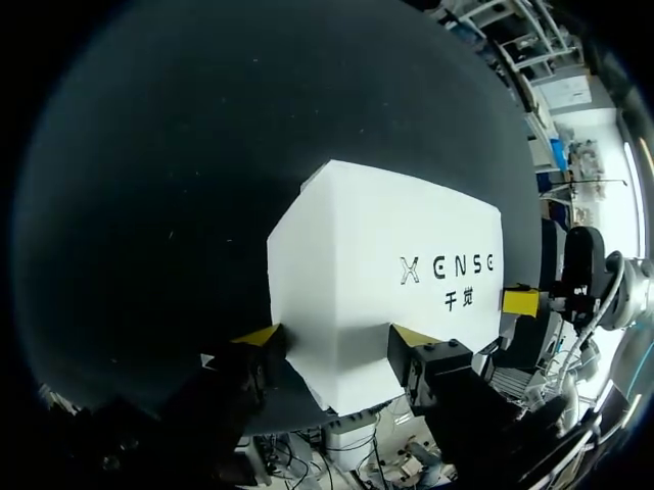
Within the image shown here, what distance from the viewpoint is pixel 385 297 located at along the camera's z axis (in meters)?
0.110

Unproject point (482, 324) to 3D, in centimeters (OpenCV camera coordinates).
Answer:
(14.3, 7.0, 16.7)

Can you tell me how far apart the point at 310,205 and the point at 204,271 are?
3.00 inches

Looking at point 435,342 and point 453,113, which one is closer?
point 435,342

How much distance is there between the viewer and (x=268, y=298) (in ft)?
0.429

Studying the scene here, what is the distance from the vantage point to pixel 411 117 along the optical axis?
176 millimetres

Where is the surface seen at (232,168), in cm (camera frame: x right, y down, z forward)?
(-6.6, -5.3, 11.8)

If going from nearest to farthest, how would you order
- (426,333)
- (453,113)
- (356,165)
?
(356,165)
(426,333)
(453,113)

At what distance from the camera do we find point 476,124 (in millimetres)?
234

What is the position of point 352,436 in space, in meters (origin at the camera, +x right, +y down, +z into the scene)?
(0.068, 0.811, 0.688)

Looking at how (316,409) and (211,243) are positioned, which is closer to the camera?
(211,243)

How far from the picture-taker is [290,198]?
0.135 m

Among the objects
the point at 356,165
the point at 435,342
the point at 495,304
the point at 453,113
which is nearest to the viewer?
the point at 435,342

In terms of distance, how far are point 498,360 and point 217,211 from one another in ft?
4.385

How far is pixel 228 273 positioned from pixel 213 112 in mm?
112

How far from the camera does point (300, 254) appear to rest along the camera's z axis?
11.0 centimetres

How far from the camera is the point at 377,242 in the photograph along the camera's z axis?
0.108 meters

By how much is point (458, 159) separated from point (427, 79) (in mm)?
119

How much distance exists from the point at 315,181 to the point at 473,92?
385mm

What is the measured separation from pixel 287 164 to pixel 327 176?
0.048m

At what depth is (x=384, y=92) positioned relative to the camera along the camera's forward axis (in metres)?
0.163

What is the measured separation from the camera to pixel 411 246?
0.118 m

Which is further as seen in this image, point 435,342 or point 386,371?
point 386,371
